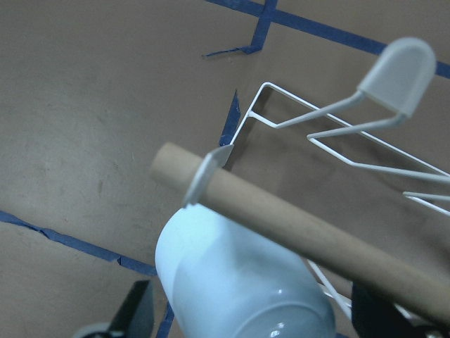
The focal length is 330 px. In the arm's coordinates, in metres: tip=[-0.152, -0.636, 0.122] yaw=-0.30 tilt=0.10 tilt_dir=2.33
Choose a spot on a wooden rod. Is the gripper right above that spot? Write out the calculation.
Wooden rod: pixel (295, 218)
Where the gripper would land: (251, 289)
Offset right in the image ≈ 0.016 m
Offset up in the image ≈ 0.045 m
Image right, in the arm's axes = (cos(yaw), sin(yaw)) = (cos(-0.30), sin(-0.30)) = (0.955, -0.296)
Image up, in the arm's axes = (-sin(yaw), cos(yaw)) = (0.296, 0.955)
Move = offset right × image right + offset up × image up = 0.016 × (0.955, -0.296) + 0.045 × (0.296, 0.955) = (0.029, 0.038) m
Target = tip + move = (-0.152, -0.636) + (0.029, 0.038) = (-0.123, -0.598) m
Length of the move = √(0.029² + 0.038²) = 0.048 m
Lined up (within 0.02 m)? 0.048 ≥ 0.02, so no
